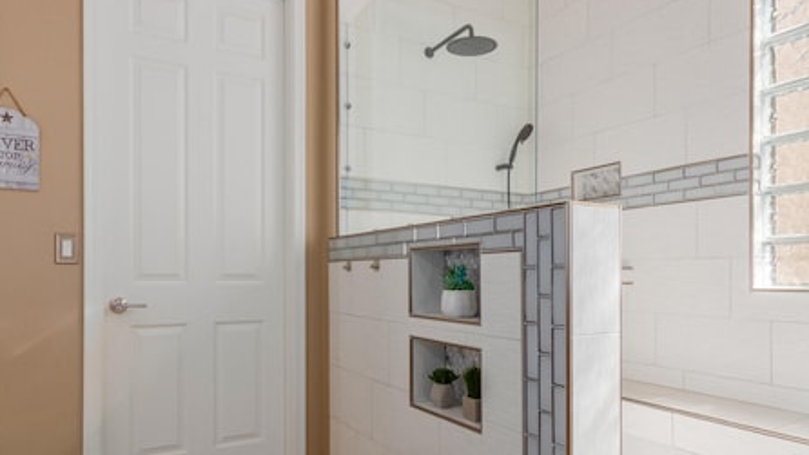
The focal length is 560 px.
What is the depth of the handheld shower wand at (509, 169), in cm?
193.4
